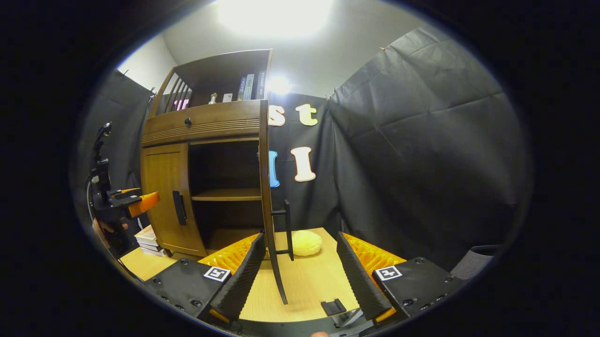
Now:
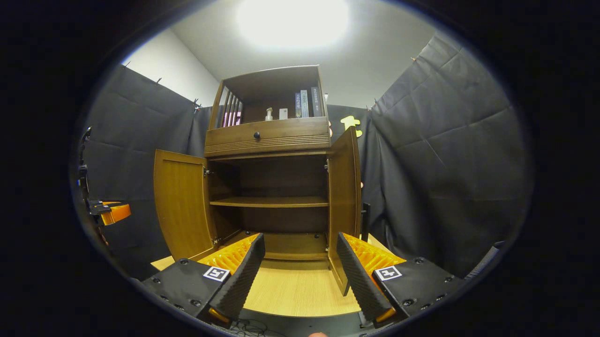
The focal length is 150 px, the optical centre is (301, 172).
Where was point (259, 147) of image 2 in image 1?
[189, 133]
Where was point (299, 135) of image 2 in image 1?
[230, 120]
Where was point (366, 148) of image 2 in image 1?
[320, 138]
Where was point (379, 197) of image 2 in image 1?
[333, 189]
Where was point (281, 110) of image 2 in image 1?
[225, 95]
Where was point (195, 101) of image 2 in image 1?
[151, 89]
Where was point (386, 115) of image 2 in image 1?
[342, 104]
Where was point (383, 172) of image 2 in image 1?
[336, 163]
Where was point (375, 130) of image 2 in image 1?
[331, 120]
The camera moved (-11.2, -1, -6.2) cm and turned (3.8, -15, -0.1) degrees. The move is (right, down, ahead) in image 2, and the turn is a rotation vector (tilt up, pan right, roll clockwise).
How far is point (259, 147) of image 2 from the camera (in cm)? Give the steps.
Same point in image 1: (189, 133)
Lens distortion: too large to triangulate
Depth by eye: about 58.3 cm
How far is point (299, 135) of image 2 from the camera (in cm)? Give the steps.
Same point in image 1: (230, 120)
Lens distortion: too large to triangulate
Depth by eye: about 58.1 cm
